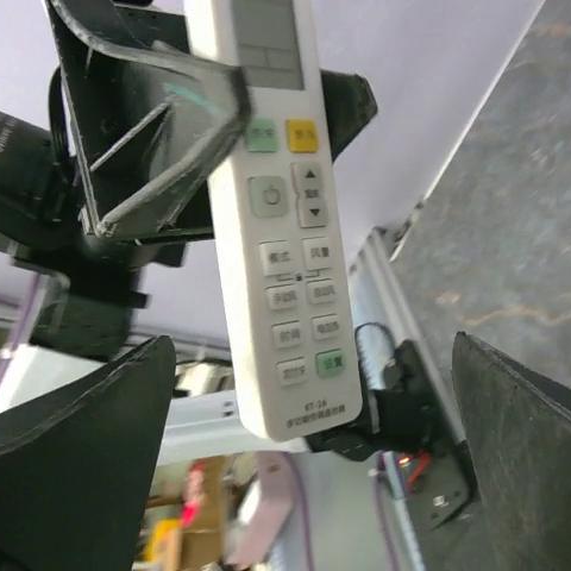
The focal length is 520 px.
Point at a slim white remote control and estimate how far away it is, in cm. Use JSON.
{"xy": [278, 240], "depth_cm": 15.1}
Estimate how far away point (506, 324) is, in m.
0.47
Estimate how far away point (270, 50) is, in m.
0.15
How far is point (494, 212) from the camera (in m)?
0.52
